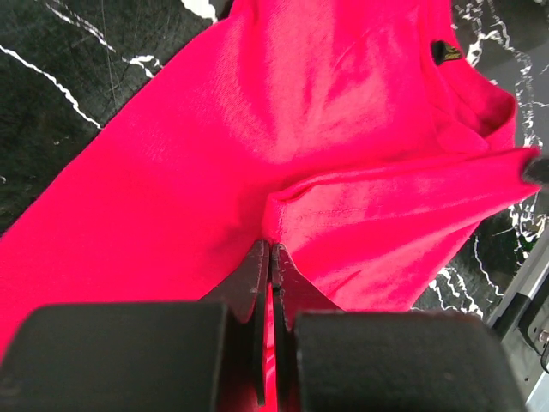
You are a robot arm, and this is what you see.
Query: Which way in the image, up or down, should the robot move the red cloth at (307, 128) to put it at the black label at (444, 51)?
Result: up
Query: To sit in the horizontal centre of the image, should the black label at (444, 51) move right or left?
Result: left
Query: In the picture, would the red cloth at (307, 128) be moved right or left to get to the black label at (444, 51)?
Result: right
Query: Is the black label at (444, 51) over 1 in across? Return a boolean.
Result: false
